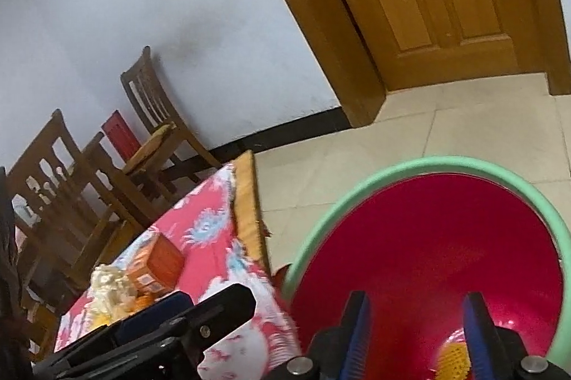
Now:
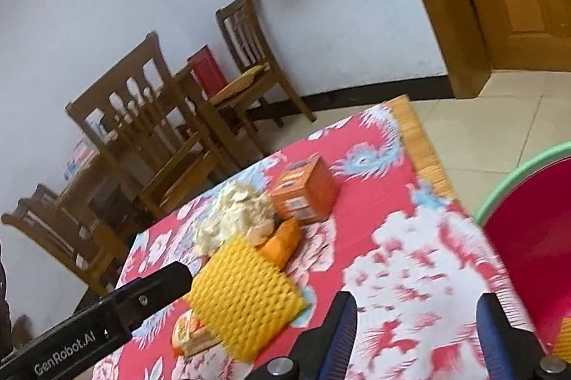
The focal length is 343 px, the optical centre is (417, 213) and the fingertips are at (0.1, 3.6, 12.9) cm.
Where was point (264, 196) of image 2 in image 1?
[125, 276]
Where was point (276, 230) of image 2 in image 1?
[135, 306]
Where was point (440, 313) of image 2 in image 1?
[236, 372]
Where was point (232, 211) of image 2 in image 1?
[101, 293]
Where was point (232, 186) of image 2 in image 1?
[100, 270]
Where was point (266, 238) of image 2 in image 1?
[129, 313]
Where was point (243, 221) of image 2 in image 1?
[110, 301]
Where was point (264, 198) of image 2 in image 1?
[125, 277]
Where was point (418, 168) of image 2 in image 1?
[240, 229]
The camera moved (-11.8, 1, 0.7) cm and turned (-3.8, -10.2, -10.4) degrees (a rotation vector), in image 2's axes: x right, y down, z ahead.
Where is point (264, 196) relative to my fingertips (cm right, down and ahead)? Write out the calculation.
In image 1: (125, 276)
Lens distortion: too large to triangulate
Depth ≈ 31.0 cm
Right of the camera ≈ -15.0 cm
Down from the camera ≈ -1.7 cm
From the fingertips = (right, down, depth) - fingertips = (-15.0, -1.7, 31.0) - (0.1, 3.6, 12.9) = (-15.1, -5.3, 18.1) cm
Between the fingers? no
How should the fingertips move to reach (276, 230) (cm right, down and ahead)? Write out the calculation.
In image 1: (135, 306)
Lens distortion: too large to triangulate
Depth ≈ 31.8 cm
Right of the camera ≈ -14.0 cm
Down from the camera ≈ 1.7 cm
From the fingertips = (right, down, depth) - fingertips = (-14.0, 1.7, 31.8) - (0.1, 3.6, 12.9) = (-14.1, -1.9, 18.9) cm
Between the fingers? no
